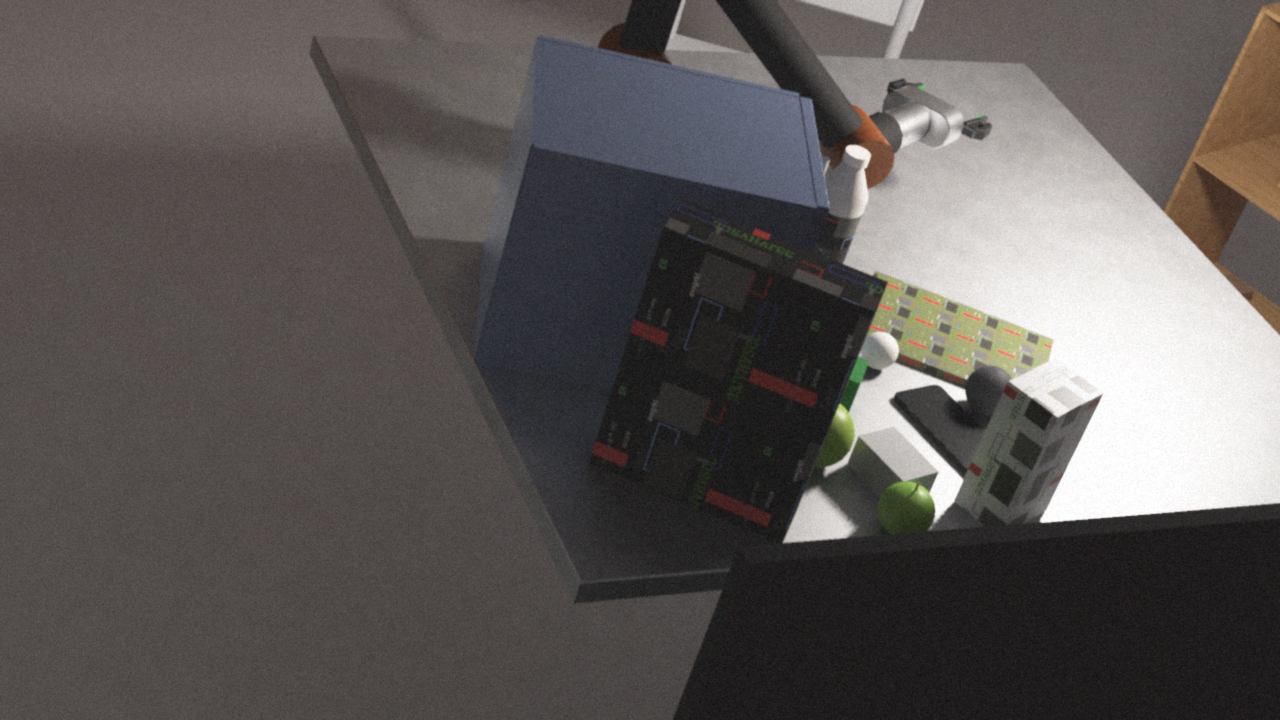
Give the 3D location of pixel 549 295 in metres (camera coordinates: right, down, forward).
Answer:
(-0.094, -0.067, 2.146)

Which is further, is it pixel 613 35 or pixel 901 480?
pixel 613 35

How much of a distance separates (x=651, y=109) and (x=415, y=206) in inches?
14.91

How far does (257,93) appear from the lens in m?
3.96

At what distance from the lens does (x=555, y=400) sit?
7.161 ft

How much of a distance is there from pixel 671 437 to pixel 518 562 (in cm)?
106.8

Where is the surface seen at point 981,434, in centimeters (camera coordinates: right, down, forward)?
(38.4, 8.4, 232.1)

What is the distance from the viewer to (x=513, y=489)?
321.7cm

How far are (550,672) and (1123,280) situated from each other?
96.0 cm

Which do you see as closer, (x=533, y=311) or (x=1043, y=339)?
(x=533, y=311)

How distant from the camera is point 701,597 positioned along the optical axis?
3128mm

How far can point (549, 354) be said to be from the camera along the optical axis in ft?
7.19

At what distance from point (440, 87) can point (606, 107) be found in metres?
0.56

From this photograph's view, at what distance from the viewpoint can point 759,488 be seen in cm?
206.1

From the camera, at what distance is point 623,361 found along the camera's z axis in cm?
203.5

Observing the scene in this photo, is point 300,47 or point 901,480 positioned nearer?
point 901,480

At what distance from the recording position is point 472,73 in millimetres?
2697
